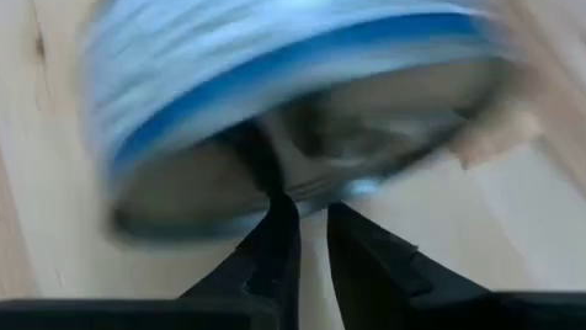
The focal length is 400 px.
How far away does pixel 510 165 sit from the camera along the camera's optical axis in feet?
0.511

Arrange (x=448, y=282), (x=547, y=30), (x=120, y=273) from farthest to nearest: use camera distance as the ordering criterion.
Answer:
(x=547, y=30)
(x=120, y=273)
(x=448, y=282)

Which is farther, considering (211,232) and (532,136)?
(532,136)

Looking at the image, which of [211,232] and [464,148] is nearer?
[211,232]

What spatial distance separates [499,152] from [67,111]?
0.157 m

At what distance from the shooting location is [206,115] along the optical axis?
0.072 meters

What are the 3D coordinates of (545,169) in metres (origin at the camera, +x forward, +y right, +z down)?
(0.158, 0.098, 0.002)

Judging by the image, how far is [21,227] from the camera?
11.2 cm

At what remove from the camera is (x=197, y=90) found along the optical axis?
7.2cm

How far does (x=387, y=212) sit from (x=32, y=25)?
143 mm

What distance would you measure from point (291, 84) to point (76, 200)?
0.084 m

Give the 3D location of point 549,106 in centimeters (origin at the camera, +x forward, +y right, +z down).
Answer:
(17.3, 11.0, -2.5)

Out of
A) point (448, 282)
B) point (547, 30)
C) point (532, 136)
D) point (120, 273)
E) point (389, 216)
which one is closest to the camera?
point (448, 282)

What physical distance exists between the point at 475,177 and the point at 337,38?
10.4 cm

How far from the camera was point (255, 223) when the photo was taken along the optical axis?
122mm

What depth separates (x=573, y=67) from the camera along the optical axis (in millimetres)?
187

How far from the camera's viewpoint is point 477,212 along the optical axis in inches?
5.67

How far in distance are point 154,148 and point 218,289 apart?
0.031 m

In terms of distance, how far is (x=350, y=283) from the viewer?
0.278 feet

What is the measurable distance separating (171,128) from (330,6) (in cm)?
3.7

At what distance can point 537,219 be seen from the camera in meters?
0.148

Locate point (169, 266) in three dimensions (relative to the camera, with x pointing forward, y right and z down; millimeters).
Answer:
(116, -36, 29)

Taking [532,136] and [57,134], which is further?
[532,136]
